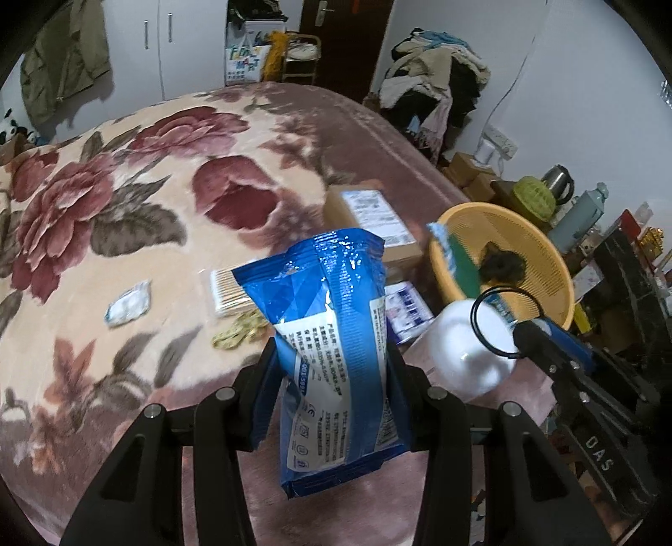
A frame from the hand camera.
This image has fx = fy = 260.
The spot at (444,415) is at a depth of 0.065 m.
The scene depth at the spot at (200,341) is 0.307 m.
The spot at (164,363) has a depth from the camera of 0.277 m.
Looking at the spot at (465,342) and the spot at (293,304), the one further back is the spot at (465,342).
The spot at (190,208) is at a depth of 0.419 m.
The camera sees the spot at (471,183) at a depth of 1.324 m.
The actual distance between the spot at (471,183) and the spot at (465,342) is close to 1.459 m.
